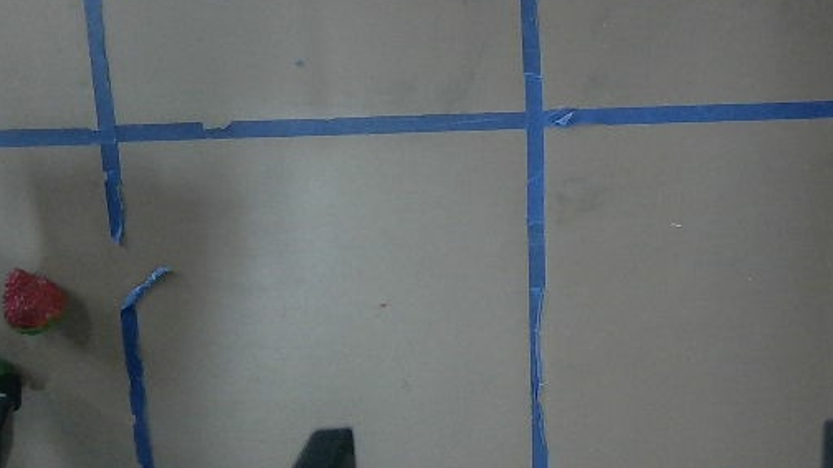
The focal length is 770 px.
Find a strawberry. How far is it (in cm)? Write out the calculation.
Position in the image: (33, 303)
Edges: (22, 333), (41, 276)
Apparent span = sqrt((41 - 22)^2 + (333 - 276)^2) = 60 px
True span: about 3.2 cm
Distance from the camera = focal length * true span / apparent span = 770 * 3.2 / 60 = 41.1 cm
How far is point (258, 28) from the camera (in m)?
0.429
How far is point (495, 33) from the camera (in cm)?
43.2
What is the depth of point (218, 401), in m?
0.463
